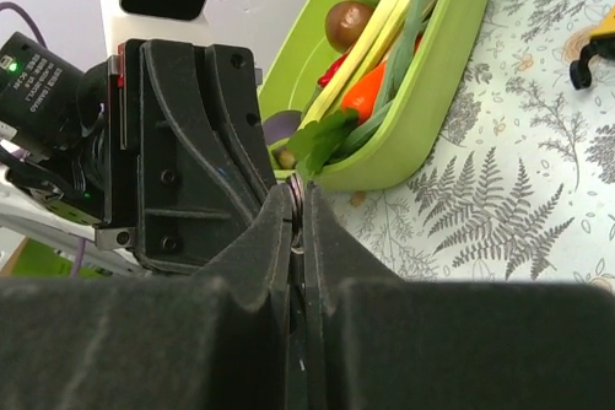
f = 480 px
Operator: Which side of the gripper jaws is the green basket @ column 398, row 149 on in the image, right or left?
Robot: Right
Operator: Would 10 in of travel straight ahead put the fingertips further forward than the green basket @ column 398, row 149? True or false?
Robot: True
